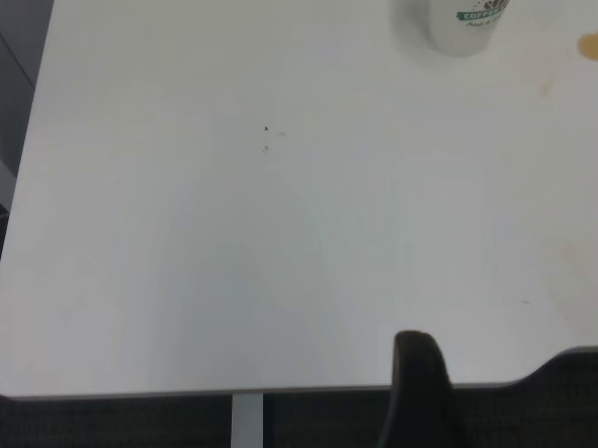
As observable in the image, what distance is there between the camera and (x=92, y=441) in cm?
120.6

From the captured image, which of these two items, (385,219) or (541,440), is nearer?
(385,219)

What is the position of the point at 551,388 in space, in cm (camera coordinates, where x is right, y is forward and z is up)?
(49.6, 121.2, -32.4)

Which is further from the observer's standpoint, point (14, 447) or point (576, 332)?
point (14, 447)

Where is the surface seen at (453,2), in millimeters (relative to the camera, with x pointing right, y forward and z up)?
(137, 554, 196)

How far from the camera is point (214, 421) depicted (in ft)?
3.966

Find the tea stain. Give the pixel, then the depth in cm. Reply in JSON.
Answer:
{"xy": [597, 46], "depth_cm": 60.3}

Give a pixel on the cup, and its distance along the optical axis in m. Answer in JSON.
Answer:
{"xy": [471, 20], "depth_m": 0.565}

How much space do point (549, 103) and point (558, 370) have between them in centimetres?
81.8

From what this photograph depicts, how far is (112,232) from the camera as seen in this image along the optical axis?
52.9 cm

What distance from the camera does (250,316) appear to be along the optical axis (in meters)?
0.489

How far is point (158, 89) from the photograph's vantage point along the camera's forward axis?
0.599 m

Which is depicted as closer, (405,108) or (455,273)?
(455,273)

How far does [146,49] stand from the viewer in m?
0.623

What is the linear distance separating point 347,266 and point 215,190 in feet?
0.446

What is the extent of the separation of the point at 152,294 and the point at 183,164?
0.125 m

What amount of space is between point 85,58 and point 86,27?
4.0 centimetres

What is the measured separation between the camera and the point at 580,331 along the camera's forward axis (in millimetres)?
472

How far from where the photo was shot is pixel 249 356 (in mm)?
473
